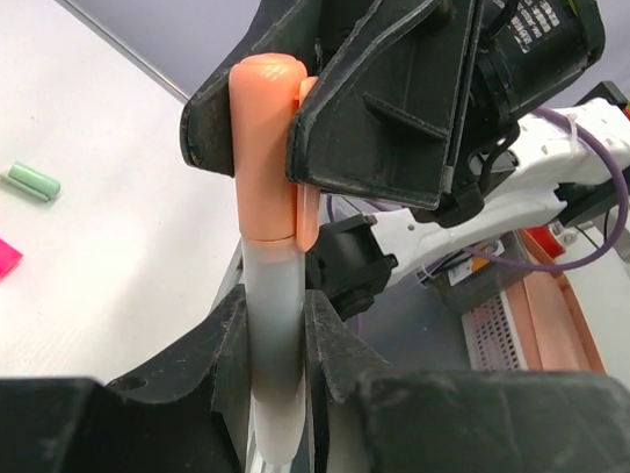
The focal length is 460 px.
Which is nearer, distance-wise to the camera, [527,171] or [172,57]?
[527,171]

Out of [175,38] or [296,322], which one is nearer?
[296,322]

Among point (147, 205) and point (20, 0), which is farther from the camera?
point (20, 0)

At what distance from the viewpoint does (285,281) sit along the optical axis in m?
0.118

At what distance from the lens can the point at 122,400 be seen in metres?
0.035

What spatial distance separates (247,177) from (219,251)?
0.415 m

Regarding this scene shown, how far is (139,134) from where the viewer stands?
523 millimetres

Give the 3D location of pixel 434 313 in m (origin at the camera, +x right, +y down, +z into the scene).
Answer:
(0.204, 0.131, 0.781)

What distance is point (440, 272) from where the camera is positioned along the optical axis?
0.819 metres

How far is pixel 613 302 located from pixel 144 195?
8.932 ft

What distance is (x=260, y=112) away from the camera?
0.322 feet

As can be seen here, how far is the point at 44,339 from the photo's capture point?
0.329 metres

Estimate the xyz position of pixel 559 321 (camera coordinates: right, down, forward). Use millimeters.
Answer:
(425, 148, 797)

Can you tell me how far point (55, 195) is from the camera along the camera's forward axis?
0.388 meters

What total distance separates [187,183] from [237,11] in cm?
24.7

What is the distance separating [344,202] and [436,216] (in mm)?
455

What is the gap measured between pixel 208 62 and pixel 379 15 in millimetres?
572

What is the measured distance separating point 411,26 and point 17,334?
334 mm

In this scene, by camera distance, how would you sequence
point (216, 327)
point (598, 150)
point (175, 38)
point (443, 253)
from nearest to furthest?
point (216, 327)
point (598, 150)
point (443, 253)
point (175, 38)

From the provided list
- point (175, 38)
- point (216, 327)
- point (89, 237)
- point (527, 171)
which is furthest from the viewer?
point (175, 38)

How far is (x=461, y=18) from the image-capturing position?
14.4cm

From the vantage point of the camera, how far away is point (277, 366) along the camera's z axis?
115mm

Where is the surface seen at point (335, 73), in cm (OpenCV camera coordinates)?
(0.5, -3.8, 10.8)
